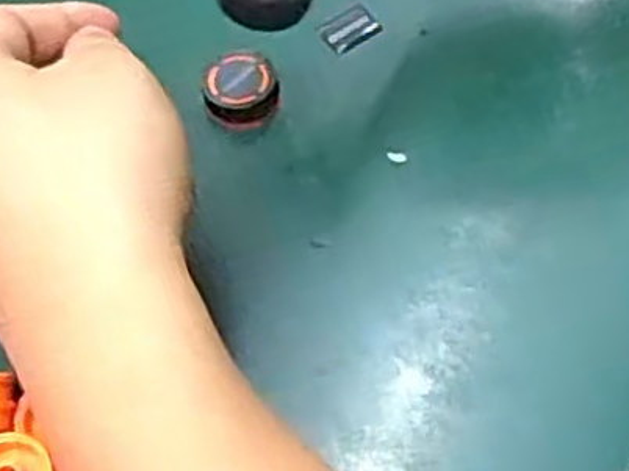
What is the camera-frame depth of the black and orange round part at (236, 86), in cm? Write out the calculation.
Edge pixels: (240, 51), (240, 130)
Physical size across the view ≈ 2.6 cm
Size in the image = 130 − 51 = 79 px
Focal length ≈ 990 px
Depth = focal length × physical size / size in the image = 990 × 2.6 / 79 = 32.6 cm
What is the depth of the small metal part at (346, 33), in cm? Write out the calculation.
Edge pixels: (324, 44), (373, 15)
Physical size across the view ≈ 2.0 cm
Size in the image = √((373 − 324)² + (44 − 15)²) = 57 px
Depth = focal length × physical size / size in the image = 990 × 2.0 / 57 = 34.7 cm
